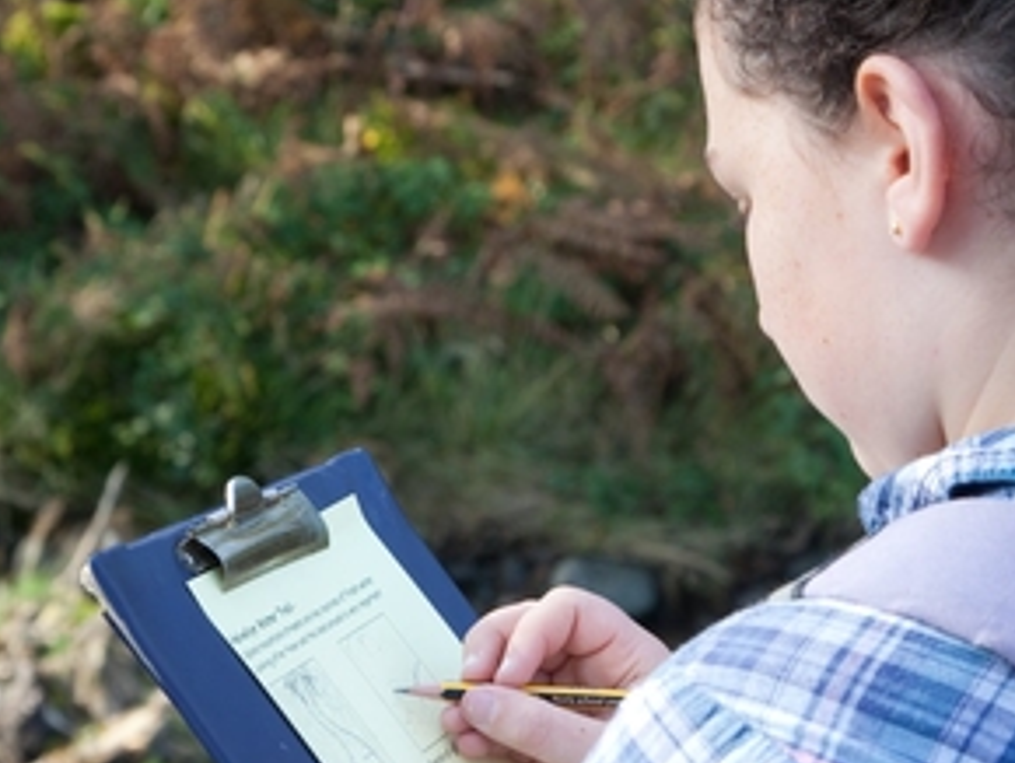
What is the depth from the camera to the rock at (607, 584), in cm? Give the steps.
Edge pixels: (558, 562), (658, 601)
Actual size across the line of sight ≈ 25.1 cm
Apparent size = √((658 - 558)² + (601 - 562)²) = 107 px
Focal length ≈ 1940 px
Depth = focal length · actual size / apparent size = 1940 · 25.1 / 107 = 455.1 cm
